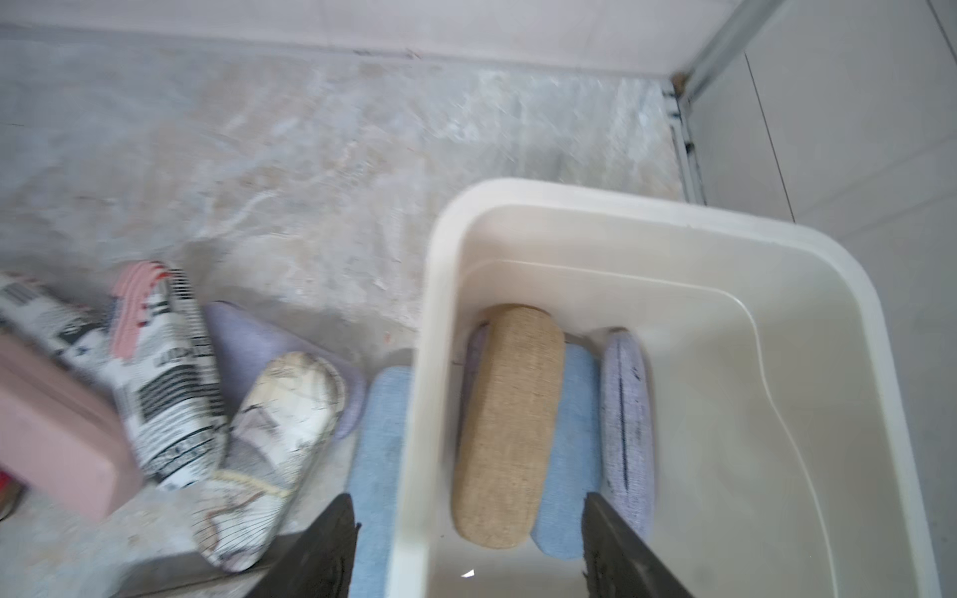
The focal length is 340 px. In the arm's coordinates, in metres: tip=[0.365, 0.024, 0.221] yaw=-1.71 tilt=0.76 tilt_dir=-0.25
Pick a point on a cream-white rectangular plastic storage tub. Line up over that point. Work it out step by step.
Cream-white rectangular plastic storage tub: at (414, 439)
Where the gripper would land: (440, 451)
Offset right in the picture ~ -0.016 m
Offset up in the picture ~ 0.016 m
Picture right, in the arm's axes = (cos(yaw), sin(yaw)) = (cos(-1.71), sin(-1.71)) = (-0.139, -0.990)
Picture up, in the arm's axes = (-sin(yaw), cos(yaw)) = (0.990, -0.139)
Move = offset right * picture right + offset up * picture up = -0.016 * (-0.139, -0.990) + 0.016 * (0.990, -0.139) = (0.018, 0.014) m
New position = tip + move = (0.365, 0.024) + (0.018, 0.014) = (0.383, 0.038) m
Length of the move = sqrt(0.018**2 + 0.014**2) = 0.023 m
Lined up already (within 0.02 m)? 0.023 >= 0.02, so no
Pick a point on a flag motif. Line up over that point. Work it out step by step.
Flag motif: at (160, 372)
Where the gripper would land: (440, 451)
Offset right in the picture ~ -0.192 m
Offset up in the picture ~ 0.051 m
Picture right, in the arm's axes = (cos(yaw), sin(yaw)) = (cos(-1.71), sin(-1.71)) = (-0.139, -0.990)
Picture up, in the arm's axes = (-sin(yaw), cos(yaw)) = (0.990, -0.139)
Move = offset right * picture right + offset up * picture up = -0.192 * (-0.139, -0.990) + 0.051 * (0.990, -0.139) = (0.077, 0.183) m
New position = tip + move = (0.365, 0.024) + (0.077, 0.183) = (0.442, 0.207) m
Length of the move = sqrt(0.077**2 + 0.183**2) = 0.199 m
Lined up already (within 0.02 m)? 0.199 >= 0.02, so no
